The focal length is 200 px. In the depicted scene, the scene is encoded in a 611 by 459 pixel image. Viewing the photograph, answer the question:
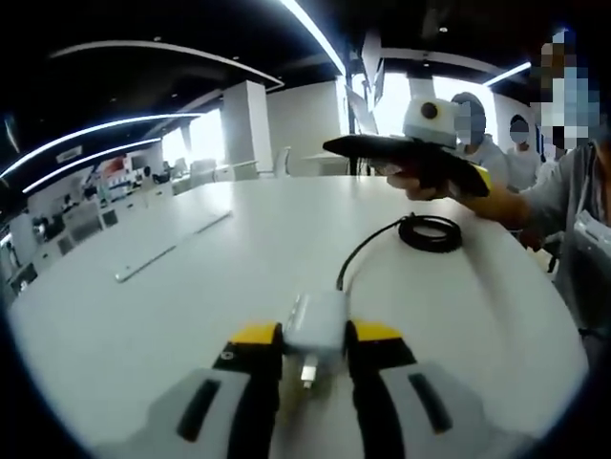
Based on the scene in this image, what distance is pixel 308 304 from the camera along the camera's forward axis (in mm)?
112

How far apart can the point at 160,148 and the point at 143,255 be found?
6921mm

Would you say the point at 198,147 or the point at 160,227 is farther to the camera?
the point at 198,147

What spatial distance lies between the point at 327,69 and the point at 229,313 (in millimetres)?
5113

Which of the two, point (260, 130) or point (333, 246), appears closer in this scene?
point (333, 246)

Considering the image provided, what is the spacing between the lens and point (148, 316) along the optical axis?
0.482ft

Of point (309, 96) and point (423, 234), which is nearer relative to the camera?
point (423, 234)

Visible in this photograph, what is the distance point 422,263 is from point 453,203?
0.291m

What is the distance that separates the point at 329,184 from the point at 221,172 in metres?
2.743

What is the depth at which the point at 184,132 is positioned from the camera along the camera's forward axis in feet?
16.210

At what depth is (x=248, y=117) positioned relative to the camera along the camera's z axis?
12.483 feet

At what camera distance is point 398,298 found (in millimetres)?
158

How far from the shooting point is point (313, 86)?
13.361 ft

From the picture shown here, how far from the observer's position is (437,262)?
0.644 feet

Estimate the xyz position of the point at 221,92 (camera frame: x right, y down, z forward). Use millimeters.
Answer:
(-2170, -3376, 3764)

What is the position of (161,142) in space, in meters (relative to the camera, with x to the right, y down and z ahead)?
(-4.835, -2.823, 4.796)

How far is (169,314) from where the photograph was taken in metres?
0.154

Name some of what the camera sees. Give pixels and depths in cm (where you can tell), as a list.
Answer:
- thin white strip (172,247): 29.2 cm
- coil (430,232)
- white table (191,316): 15.5 cm
- white charger adapter (315,320): 9.9 cm
